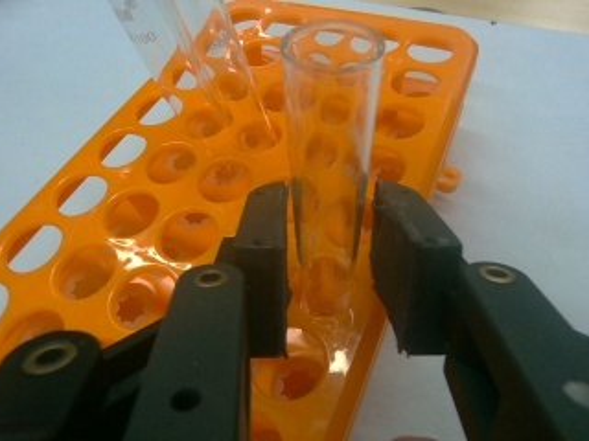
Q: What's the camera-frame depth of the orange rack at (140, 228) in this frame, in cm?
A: About 13.0 cm.
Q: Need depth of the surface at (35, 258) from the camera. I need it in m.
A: About 0.184 m.
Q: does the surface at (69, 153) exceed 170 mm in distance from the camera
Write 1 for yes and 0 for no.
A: 1
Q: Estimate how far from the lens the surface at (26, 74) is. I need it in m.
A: About 0.271 m.
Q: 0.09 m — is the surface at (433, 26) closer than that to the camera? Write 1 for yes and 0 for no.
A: 0
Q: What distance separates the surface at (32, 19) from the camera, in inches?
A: About 12.3 in.
